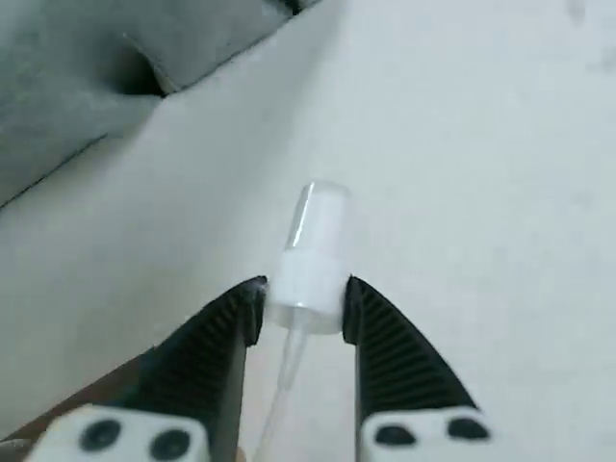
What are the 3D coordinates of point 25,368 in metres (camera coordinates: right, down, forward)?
(-0.233, 0.110, 0.348)

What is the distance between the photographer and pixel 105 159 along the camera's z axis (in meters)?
0.368

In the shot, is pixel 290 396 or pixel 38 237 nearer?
pixel 290 396

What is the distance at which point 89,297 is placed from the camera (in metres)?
0.346

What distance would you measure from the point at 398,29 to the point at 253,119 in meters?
0.127

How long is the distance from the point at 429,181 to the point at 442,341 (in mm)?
105

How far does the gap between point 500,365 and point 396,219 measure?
0.110 m

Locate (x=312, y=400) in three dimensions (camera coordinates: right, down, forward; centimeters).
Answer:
(-0.3, 11.1, 28.5)

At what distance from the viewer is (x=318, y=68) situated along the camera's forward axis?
331 mm

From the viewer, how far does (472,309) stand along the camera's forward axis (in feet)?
0.894

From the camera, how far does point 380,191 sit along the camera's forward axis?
30.2cm

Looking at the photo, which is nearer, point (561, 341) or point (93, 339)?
point (561, 341)

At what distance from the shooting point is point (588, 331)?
255 millimetres

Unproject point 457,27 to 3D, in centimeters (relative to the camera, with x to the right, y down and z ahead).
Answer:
(10.0, -14.4, 30.8)

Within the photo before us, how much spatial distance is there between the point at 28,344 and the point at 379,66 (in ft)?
1.155

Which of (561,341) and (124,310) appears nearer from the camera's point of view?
(561,341)

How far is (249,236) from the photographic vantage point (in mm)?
321

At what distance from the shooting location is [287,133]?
1.076ft

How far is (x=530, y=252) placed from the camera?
0.270 m

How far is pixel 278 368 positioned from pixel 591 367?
0.190 meters

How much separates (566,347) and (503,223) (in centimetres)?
8.1
